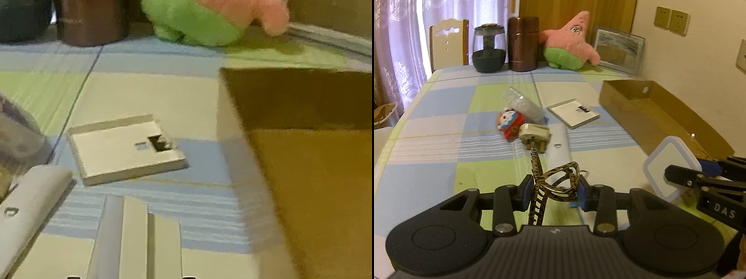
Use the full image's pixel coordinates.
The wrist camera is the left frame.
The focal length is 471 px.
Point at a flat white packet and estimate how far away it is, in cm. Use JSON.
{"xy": [126, 150], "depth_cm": 41.3}
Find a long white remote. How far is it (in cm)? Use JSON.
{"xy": [20, 225], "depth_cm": 31.9}
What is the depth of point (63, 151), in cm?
41.9
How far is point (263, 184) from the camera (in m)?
0.259
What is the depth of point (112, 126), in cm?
44.6
